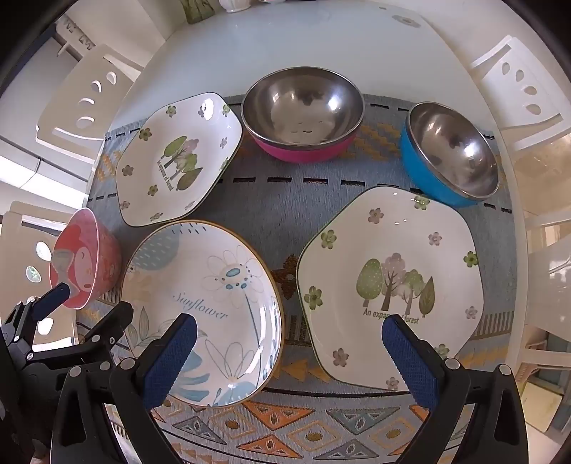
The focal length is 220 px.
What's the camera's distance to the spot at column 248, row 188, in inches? 8.8 in
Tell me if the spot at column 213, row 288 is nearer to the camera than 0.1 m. no
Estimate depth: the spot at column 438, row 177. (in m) 0.143 m
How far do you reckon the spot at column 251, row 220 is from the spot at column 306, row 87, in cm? 15.5 cm
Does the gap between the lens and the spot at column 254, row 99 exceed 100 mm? yes
